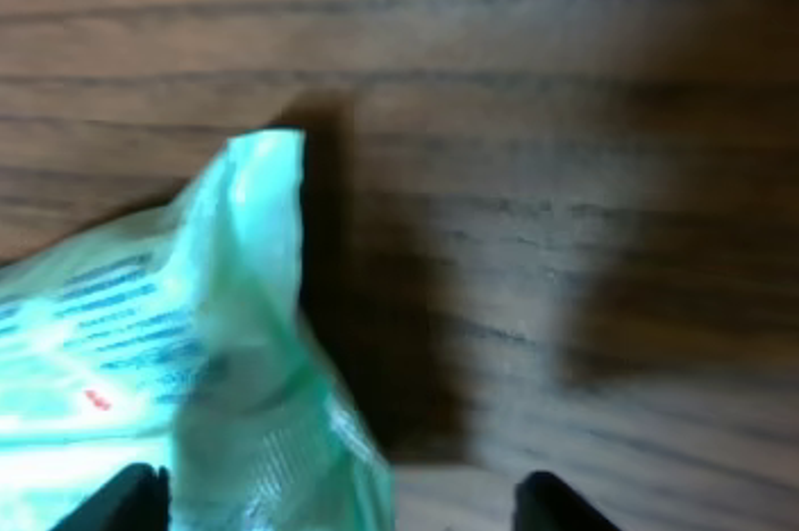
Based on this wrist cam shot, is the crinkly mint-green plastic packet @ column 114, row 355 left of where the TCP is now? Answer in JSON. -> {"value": true}
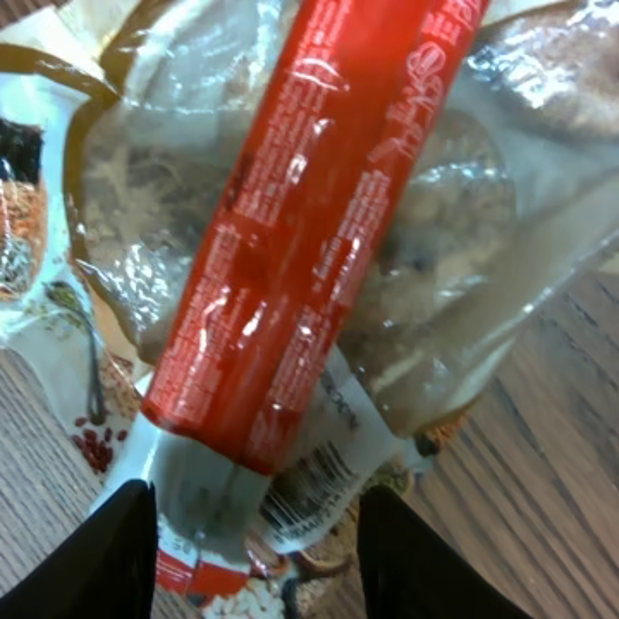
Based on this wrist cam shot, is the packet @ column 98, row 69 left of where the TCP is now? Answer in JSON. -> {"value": true}
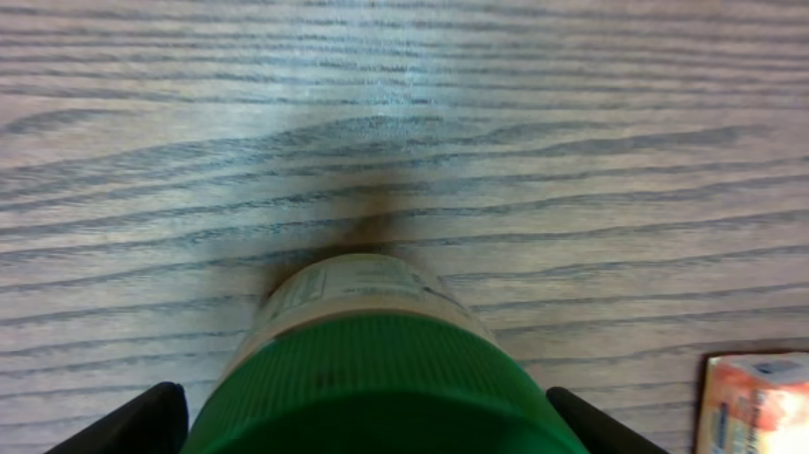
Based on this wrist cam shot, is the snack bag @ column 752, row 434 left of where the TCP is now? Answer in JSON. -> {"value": false}
